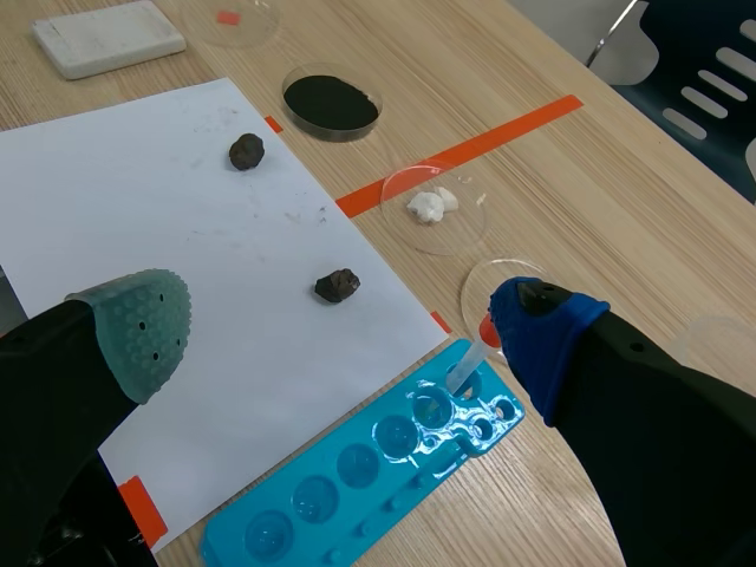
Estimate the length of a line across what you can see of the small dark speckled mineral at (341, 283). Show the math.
Actual span ≈ 2.8 cm
Opposite edges: (319, 295), (357, 276)
Apparent span = sqrt((357 - 319)^2 + (295 - 276)^2) = 42 px
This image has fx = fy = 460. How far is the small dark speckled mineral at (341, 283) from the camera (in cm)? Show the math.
Depth = focal length * actual span / apparent span = 460 * 2.8 / 42 = 30.7 cm
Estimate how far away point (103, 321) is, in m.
0.089
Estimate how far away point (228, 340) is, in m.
0.285
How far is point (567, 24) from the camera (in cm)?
103.2
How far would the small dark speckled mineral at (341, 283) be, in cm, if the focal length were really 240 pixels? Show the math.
Depth = focal length * actual span / apparent span = 240 * 2.8 / 42 = 16.0 cm
